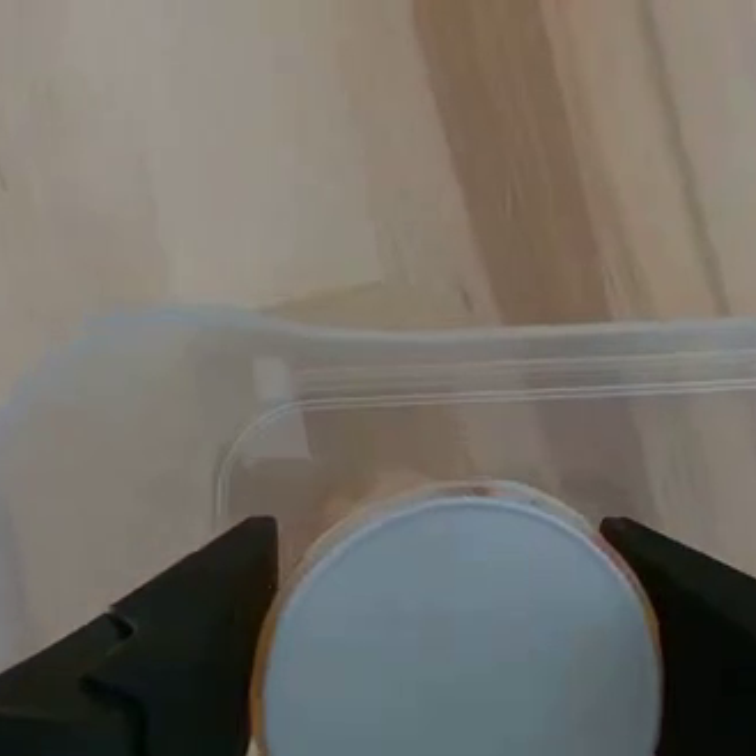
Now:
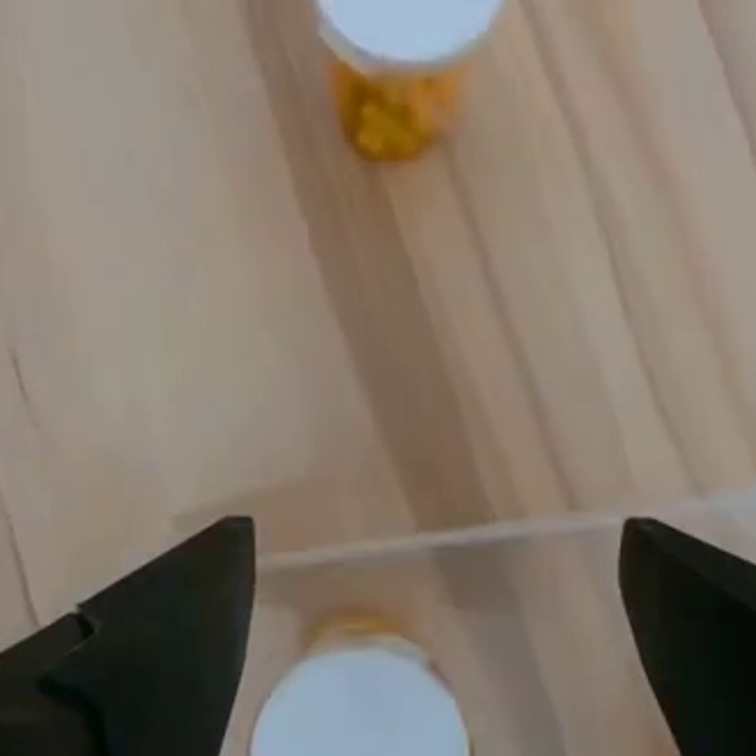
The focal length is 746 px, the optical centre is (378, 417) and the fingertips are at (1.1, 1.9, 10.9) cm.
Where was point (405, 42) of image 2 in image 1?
out of view
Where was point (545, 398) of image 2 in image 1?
[704, 195]
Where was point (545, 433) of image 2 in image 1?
[699, 242]
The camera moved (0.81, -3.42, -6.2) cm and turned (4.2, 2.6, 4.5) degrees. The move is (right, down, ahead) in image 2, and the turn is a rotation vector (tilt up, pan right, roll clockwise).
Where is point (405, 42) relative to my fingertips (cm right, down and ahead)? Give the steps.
In image 1: out of view, so can't triangulate
Depth ~ 16.8 cm
Right of the camera = (x - centre x) * depth / focal length = (405 - 378) * 16.8 / 746 = 0.6 cm
Down from the camera = (y - centre y) * depth / focal length = (42 - 417) * 16.8 / 746 = -8.4 cm
Offset = (right, down, depth) - fingertips = (0.6, -8.4, 16.8) - (1.1, 1.9, 10.9) = (-0.5, -10.3, 5.9) cm
Between the fingers? no
